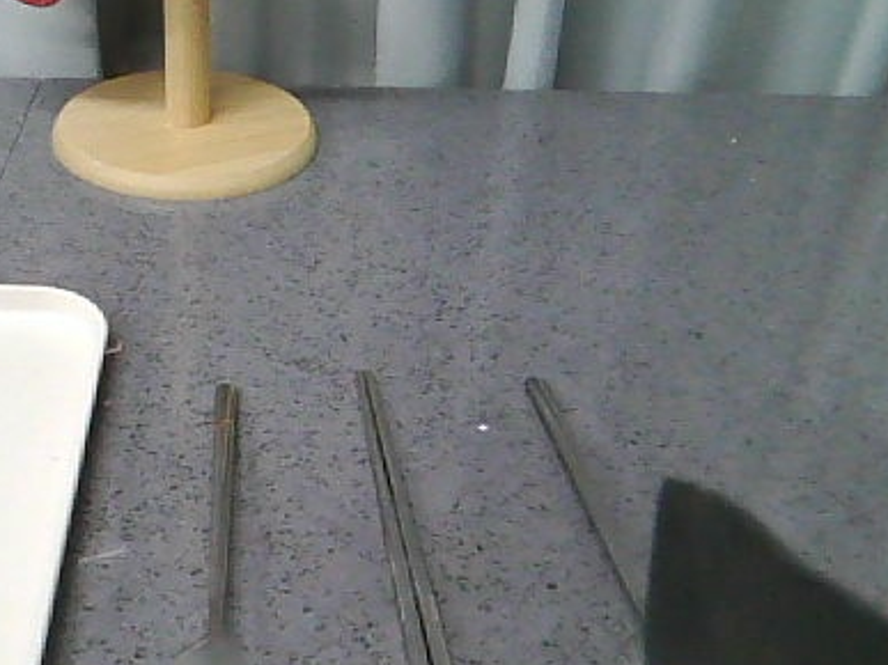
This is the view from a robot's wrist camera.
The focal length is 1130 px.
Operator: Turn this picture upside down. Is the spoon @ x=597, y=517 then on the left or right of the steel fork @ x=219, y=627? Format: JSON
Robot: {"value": "left"}
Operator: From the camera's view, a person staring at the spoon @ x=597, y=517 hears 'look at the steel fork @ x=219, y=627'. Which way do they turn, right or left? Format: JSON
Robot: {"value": "left"}
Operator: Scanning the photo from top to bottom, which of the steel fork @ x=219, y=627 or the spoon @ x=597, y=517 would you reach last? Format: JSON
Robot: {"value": "the steel fork"}
